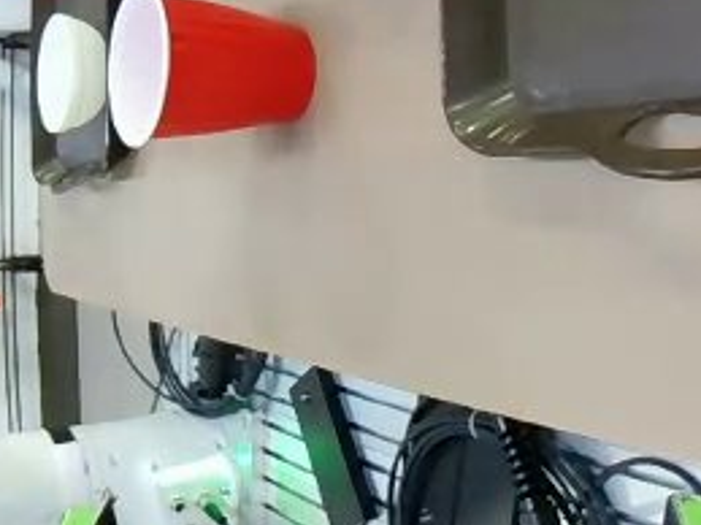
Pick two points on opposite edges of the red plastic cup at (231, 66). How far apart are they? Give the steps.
Real span ≈ 13.1 cm
Edges: (109, 66), (315, 66)
Span in the image = 315 - 109 = 206 px
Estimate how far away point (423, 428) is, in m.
0.726
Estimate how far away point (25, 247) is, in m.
4.035
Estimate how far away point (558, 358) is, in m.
0.433
